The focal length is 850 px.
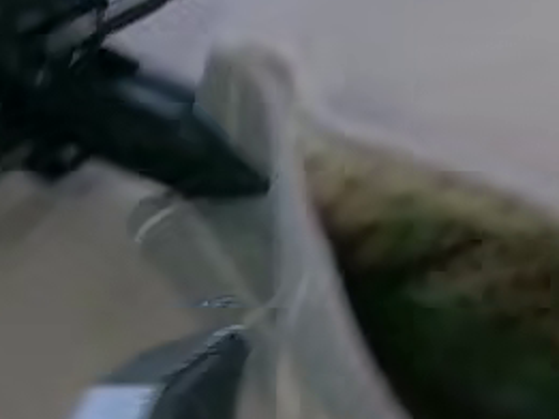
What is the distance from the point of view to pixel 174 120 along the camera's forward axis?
0.265 m

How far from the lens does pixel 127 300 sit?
0.286 meters

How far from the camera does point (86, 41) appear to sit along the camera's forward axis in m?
0.282

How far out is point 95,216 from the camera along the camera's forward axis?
1.006 ft

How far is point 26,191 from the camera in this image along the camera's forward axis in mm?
318

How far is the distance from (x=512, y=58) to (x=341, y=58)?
6.3 centimetres

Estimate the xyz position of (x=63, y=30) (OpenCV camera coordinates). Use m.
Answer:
(-0.065, -0.055, 0.277)

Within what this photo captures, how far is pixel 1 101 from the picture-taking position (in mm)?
278

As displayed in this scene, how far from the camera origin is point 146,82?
0.276m

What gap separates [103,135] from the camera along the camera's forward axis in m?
0.269

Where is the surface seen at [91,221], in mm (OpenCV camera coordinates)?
(-64, 5, 306)

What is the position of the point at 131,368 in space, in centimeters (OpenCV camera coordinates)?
(-1.5, 1.6, 8.8)

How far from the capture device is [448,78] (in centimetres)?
30.7
